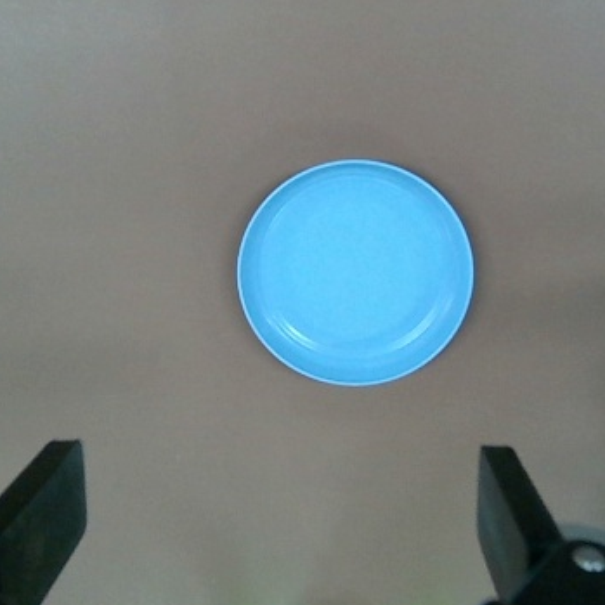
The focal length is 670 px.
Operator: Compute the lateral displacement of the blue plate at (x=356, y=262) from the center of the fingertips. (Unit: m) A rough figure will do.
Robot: right by 0.04
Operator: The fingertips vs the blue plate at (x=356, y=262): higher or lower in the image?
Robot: lower
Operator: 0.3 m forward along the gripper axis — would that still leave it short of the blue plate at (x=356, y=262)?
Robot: yes
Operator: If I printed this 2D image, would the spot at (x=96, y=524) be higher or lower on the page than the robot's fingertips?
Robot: lower
